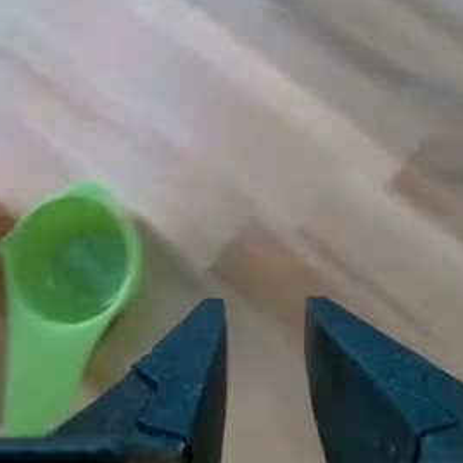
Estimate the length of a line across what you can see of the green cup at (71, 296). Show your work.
True span ≈ 9.9 cm
Edges: (68, 189), (74, 398)
Apparent span = √((74 − 68)² + (398 − 189)²) = 209 px
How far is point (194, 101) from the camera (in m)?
0.313
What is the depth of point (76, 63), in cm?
32.8
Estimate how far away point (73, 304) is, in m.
0.295
